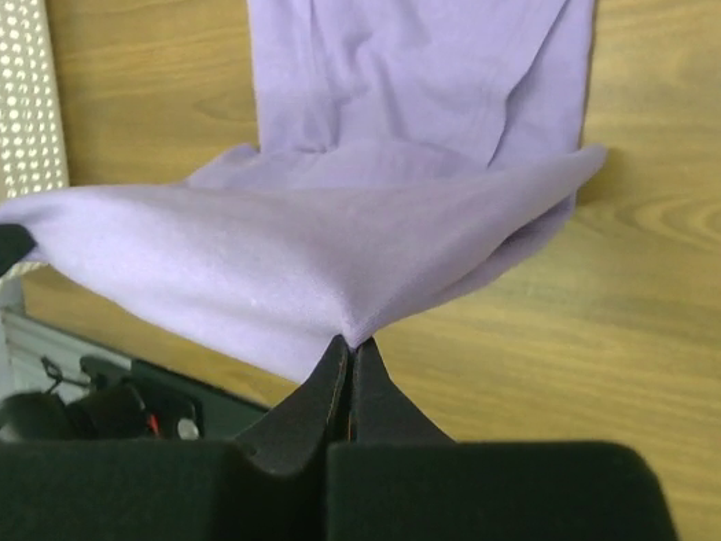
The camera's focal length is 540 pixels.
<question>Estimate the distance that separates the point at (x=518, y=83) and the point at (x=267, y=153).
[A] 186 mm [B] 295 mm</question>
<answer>[A] 186 mm</answer>
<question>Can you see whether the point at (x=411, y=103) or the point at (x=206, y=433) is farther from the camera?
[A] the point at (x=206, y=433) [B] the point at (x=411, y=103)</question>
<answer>[A] the point at (x=206, y=433)</answer>
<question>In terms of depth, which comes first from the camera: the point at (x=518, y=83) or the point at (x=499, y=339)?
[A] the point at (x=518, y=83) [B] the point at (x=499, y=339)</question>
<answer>[A] the point at (x=518, y=83)</answer>
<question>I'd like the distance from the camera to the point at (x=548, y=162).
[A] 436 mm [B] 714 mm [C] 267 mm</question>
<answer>[C] 267 mm</answer>
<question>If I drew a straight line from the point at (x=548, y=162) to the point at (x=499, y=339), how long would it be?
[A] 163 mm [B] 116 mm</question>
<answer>[B] 116 mm</answer>
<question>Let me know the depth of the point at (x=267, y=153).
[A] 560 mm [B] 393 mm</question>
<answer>[B] 393 mm</answer>
